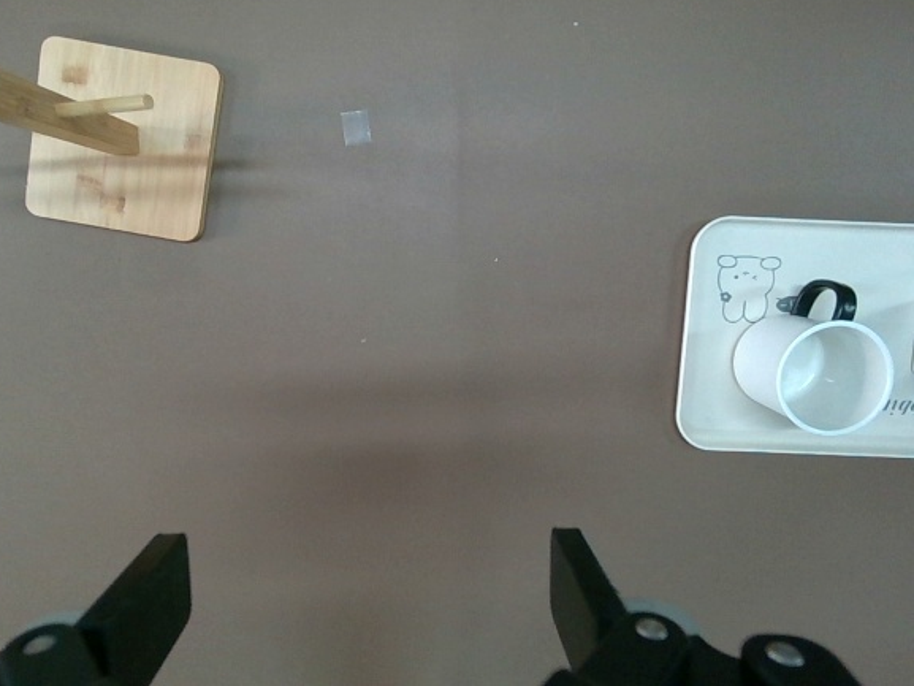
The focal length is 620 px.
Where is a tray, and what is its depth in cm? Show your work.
Position in the image: (784, 254)
Opposite edges: (794, 451), (802, 220)
Size in pixels = √((802 - 794)² + (451 - 220)²) = 231 px
Physical size ≈ 21.9 cm
Distance = focal length · physical size / size in pixels = 620 · 21.9 / 231 = 58.8 cm
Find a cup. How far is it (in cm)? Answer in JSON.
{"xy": [821, 373], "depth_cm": 57.6}
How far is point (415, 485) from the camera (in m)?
0.588
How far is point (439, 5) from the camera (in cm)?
54.4
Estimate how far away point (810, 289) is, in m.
0.552
